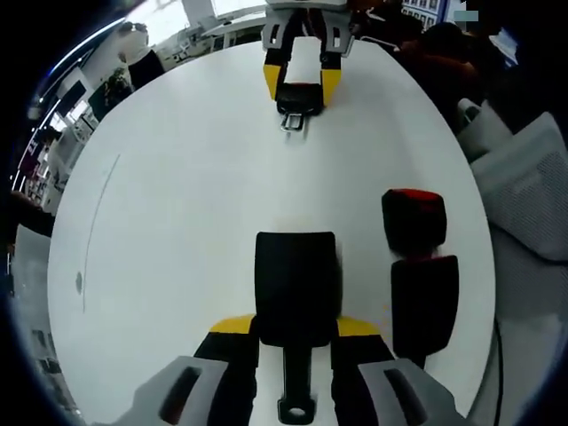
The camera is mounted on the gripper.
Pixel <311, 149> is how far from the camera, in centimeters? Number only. 17.4
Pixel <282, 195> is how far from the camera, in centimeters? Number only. 16.0
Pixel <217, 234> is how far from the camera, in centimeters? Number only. 15.3
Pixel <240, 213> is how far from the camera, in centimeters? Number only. 15.8
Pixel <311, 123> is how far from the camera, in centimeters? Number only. 18.6
